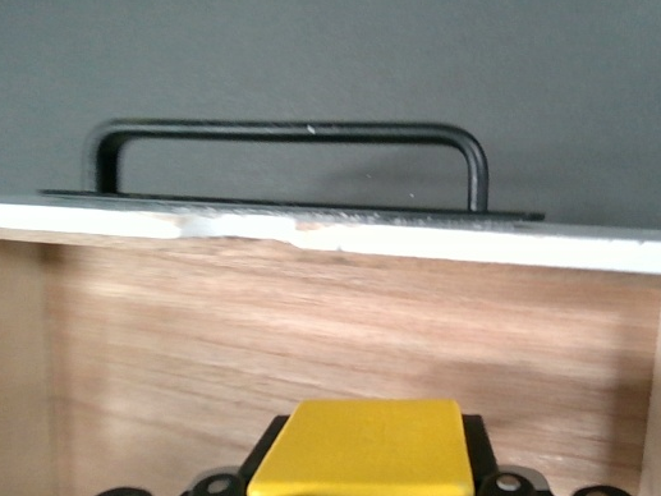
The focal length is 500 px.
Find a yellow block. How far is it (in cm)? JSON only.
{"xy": [361, 491], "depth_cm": 10.3}
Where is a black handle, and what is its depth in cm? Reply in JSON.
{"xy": [116, 133], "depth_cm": 20.1}
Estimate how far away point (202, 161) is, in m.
0.343
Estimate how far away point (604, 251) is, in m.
0.142
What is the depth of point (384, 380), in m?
0.234
